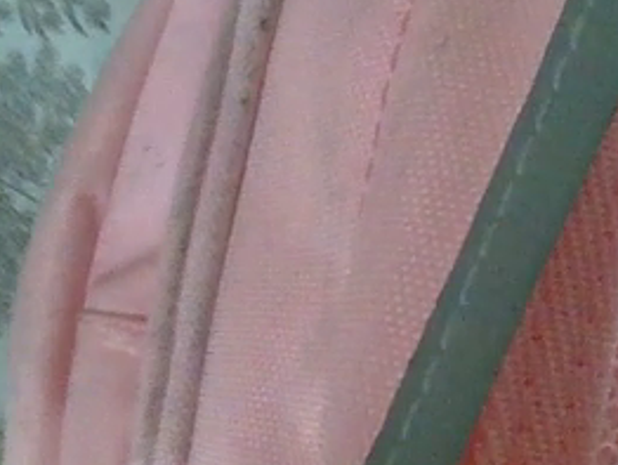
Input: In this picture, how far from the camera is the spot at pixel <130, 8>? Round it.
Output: 32 cm
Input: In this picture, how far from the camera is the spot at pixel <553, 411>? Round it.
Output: 11 cm
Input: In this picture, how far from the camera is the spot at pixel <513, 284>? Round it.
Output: 8 cm
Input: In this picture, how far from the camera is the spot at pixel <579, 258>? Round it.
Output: 11 cm
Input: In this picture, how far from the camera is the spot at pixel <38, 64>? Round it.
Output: 34 cm
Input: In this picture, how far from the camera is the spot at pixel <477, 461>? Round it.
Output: 10 cm
